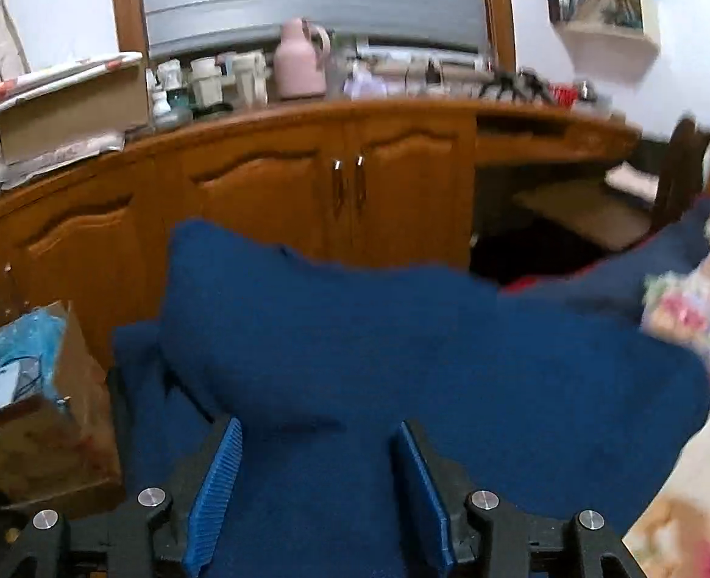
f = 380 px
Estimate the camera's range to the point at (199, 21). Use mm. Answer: 984mm
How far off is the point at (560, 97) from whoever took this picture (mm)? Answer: 1454mm
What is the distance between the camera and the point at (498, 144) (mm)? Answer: 1129mm
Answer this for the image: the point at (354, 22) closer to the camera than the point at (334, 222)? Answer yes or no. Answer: No
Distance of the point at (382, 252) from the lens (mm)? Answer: 1062mm
